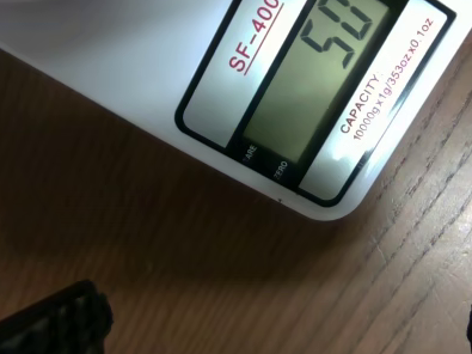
Your fingertips get to the scale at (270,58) if you move the hand 0.2 inches left, 2.1 inches up and 1.7 inches forward.
From the hand's current position, the display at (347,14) is to the right.
Along the tool axis, the display sits beyond the tool tip by 1.9 inches.
The TCP, moving up or down in the tool frame to center on the display, needs to go 2.5 inches up.
